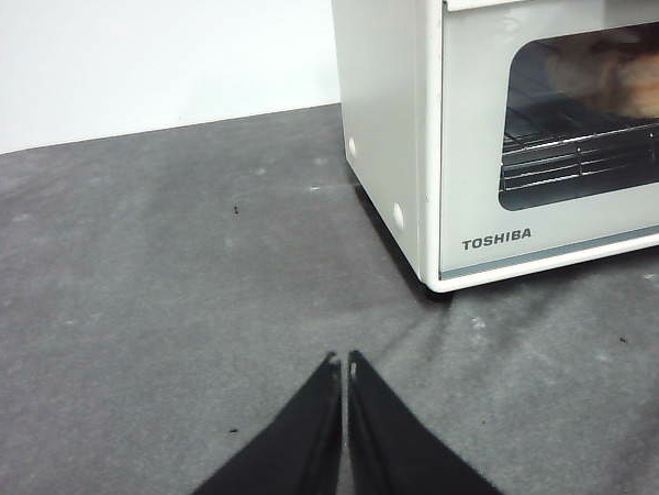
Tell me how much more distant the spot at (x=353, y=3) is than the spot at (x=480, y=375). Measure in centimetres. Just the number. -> 5.0
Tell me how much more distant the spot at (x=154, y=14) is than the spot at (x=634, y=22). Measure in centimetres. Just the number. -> 37.7
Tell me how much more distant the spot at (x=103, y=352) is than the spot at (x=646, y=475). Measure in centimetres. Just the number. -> 10.4
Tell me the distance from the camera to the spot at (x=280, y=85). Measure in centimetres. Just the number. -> 66.9
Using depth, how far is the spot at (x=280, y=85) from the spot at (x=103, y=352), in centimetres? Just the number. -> 45.9
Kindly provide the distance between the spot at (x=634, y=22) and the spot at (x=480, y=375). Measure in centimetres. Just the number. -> 18.6
